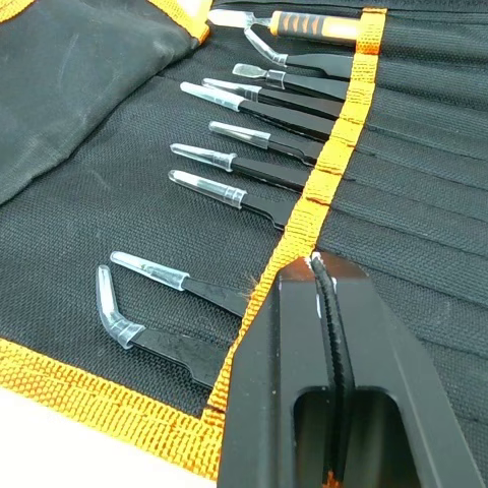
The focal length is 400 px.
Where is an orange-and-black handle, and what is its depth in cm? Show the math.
Position in the image: (307, 25)
Endpoints: (270, 21), (358, 32)
Span in the image = √((358 - 270)² + (32 - 21)²) = 89 px
True span ≈ 3.9 cm
Depth = focal length · true span / span in the image = 400 · 3.9 / 89 = 17.5 cm
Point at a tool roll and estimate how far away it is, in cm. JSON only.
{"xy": [424, 192], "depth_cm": 12.4}
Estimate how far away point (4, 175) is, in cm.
12.2
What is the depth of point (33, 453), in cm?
8.2
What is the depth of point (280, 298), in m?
0.074
